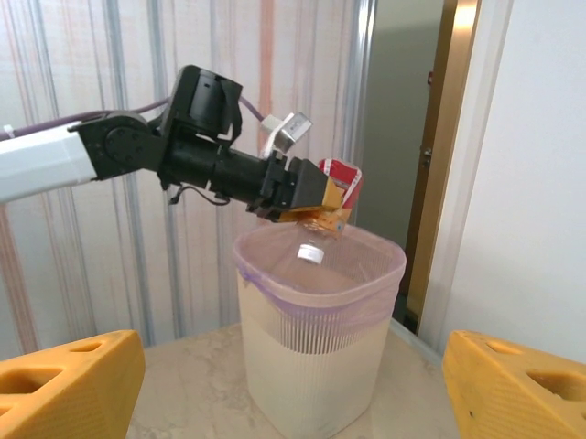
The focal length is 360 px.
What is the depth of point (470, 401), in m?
0.08
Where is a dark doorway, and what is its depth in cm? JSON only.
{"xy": [403, 137], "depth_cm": 247.5}
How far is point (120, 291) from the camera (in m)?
0.79
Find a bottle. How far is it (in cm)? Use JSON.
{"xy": [311, 252], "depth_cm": 43.9}
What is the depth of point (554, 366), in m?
0.07
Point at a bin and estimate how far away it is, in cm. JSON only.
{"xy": [320, 366], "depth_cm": 51.8}
